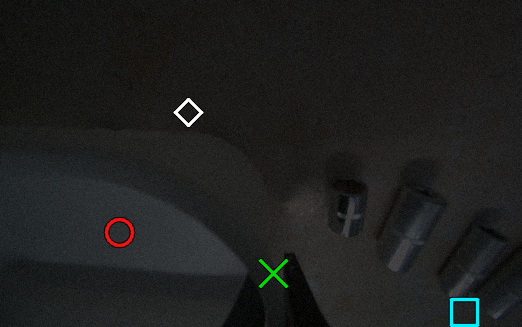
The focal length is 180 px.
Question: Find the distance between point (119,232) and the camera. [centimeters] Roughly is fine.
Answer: approx. 12cm

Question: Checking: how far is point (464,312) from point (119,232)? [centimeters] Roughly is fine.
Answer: approx. 26cm

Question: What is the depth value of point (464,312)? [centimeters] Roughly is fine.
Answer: approx. 14cm

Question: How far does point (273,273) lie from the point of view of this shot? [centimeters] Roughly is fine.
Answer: approx. 6cm

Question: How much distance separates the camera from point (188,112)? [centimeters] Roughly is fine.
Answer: approx. 10cm

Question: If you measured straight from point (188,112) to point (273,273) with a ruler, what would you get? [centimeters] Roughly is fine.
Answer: approx. 9cm

